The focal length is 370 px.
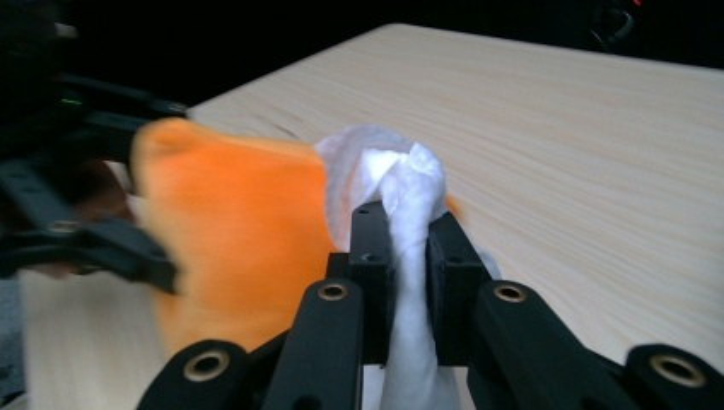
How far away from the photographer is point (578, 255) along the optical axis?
0.740 feet

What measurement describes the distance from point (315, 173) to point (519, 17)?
1.59 meters

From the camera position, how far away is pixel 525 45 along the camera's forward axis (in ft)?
1.61

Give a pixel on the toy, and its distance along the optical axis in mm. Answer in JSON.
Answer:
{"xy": [231, 238], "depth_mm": 113}

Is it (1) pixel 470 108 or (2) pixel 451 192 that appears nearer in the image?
(2) pixel 451 192

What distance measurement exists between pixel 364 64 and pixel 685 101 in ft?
1.21

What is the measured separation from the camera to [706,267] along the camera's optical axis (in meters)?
0.21

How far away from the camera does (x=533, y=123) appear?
344 millimetres

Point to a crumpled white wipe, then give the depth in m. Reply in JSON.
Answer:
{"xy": [393, 183], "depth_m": 0.107}

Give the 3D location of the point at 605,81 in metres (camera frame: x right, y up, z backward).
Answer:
(0.254, 0.129, -0.384)

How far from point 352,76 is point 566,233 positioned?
1.181 feet

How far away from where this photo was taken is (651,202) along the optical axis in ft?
0.81

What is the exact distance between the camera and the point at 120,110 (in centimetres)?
19.2

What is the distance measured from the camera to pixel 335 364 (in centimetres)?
5.2

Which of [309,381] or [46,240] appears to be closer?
[309,381]

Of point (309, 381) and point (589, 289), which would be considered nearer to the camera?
point (309, 381)

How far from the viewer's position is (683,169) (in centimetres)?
26.7

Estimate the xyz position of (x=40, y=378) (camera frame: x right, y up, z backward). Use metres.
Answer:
(-0.194, -0.104, -0.222)

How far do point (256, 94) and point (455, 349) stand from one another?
497 millimetres
